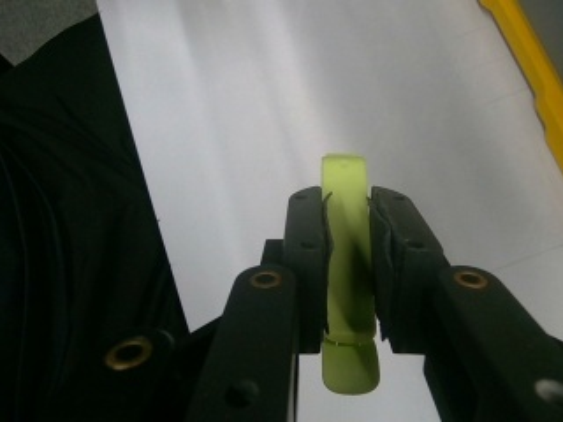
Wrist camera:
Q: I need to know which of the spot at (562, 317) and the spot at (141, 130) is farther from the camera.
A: The spot at (141, 130)
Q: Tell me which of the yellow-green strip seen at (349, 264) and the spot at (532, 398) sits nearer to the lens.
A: The spot at (532, 398)
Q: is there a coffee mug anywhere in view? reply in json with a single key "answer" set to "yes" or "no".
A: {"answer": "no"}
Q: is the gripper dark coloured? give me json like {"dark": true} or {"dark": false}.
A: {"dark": true}
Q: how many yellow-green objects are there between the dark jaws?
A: there's one yellow-green object between the jaws.
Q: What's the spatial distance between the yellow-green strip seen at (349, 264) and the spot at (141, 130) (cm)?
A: 27.9 centimeters
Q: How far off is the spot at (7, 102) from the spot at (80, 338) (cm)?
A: 24.4 centimeters
